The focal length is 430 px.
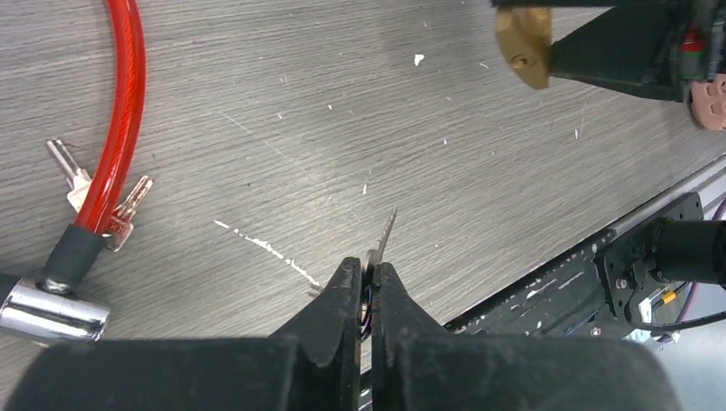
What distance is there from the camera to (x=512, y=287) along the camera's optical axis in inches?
13.99

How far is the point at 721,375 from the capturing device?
1.708ft

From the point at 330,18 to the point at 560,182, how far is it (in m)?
0.247

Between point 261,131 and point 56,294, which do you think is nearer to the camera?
point 56,294

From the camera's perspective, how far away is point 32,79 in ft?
0.677

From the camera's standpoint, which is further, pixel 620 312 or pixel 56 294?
pixel 620 312

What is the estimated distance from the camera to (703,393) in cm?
49.9

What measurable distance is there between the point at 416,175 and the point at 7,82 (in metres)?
0.232

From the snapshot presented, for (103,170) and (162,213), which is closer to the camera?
(103,170)

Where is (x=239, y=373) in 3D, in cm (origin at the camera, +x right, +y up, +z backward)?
(-0.9, -1.3, -3.2)

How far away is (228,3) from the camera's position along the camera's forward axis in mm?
252

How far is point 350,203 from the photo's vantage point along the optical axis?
0.284 metres

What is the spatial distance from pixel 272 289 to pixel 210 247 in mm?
44

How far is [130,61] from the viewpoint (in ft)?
0.697

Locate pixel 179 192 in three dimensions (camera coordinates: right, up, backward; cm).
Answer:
(-9.9, 0.7, -23.4)

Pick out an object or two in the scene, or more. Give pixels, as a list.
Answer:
- key (385, 233)

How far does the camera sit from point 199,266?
238 millimetres
